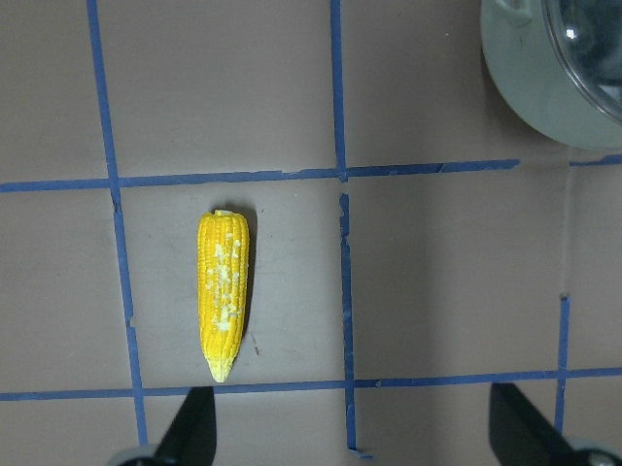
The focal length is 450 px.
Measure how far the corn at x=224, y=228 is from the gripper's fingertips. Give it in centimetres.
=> Approx. 30.3 centimeters
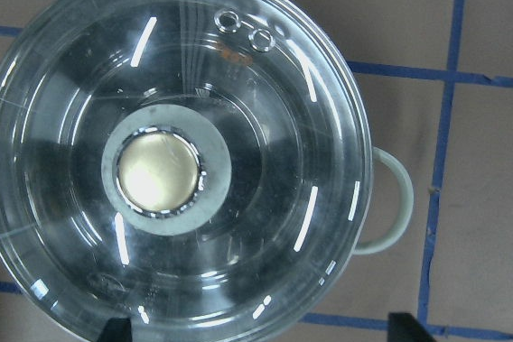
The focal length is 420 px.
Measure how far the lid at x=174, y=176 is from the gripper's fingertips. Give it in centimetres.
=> Approx. 7.5 centimeters
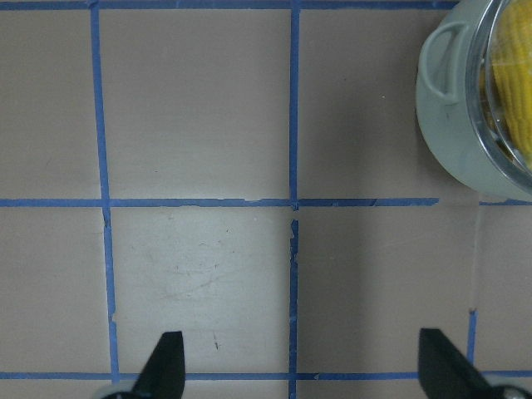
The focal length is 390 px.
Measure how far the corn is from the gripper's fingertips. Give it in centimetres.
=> Approx. 38.0 centimeters
